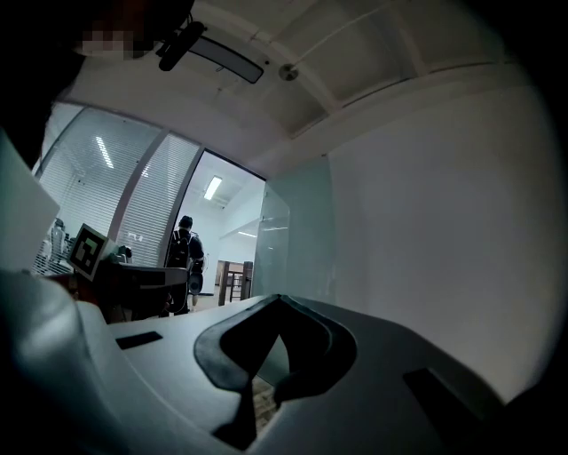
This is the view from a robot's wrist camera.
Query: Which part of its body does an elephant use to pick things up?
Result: An elephant picks things up with its trunk.
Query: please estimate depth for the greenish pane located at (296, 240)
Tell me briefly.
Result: The greenish pane located at (296, 240) lies at roughly 1.2 m from the camera.
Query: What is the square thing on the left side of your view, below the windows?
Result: A black-and-white patterned marker
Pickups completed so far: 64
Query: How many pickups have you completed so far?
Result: 64 pickups
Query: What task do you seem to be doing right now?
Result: Unclear; no handling of objects is visible
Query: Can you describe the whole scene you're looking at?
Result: I'm looking into an indoor room with white walls, a panelled ceiling and windows with blinds on the left. A person in dark clothing stands near an open doorway, beside a pale greenish panel. Part of a light grey gripper fills the bottom of the view.
